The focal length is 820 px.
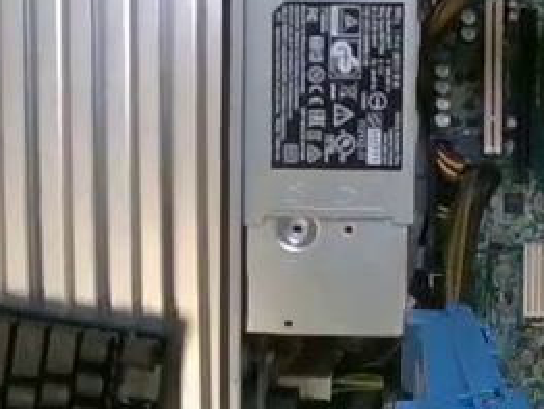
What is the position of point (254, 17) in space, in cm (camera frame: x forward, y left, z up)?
(32.2, 0.6, 7.1)

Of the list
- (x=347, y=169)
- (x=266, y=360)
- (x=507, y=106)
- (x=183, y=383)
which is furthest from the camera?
(x=183, y=383)

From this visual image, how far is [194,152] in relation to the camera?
50.4cm

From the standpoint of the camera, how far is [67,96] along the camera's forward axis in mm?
517

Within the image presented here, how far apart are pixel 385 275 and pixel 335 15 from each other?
0.334ft

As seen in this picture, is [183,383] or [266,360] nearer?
[266,360]

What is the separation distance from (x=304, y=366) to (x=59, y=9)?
0.27m

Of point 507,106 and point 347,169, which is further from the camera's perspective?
point 507,106

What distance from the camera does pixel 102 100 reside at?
0.51 metres

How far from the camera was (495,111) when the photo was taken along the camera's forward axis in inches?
17.16

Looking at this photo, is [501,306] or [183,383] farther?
[183,383]

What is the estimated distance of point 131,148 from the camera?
1.673 ft

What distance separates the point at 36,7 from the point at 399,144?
29.4cm

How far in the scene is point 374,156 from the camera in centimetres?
31.5

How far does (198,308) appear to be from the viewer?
503 mm

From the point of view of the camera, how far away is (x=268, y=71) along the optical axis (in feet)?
1.05

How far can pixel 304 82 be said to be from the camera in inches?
12.56

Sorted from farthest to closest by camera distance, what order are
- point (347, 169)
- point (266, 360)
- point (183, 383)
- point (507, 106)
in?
point (183, 383) > point (507, 106) > point (266, 360) > point (347, 169)

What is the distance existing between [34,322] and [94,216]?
0.07 metres

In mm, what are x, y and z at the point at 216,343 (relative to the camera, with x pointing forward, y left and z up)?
(500, 31, -84)

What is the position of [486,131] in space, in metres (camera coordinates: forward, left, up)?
(0.437, -0.117, 0.040)

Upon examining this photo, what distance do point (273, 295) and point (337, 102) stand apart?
3.11 inches
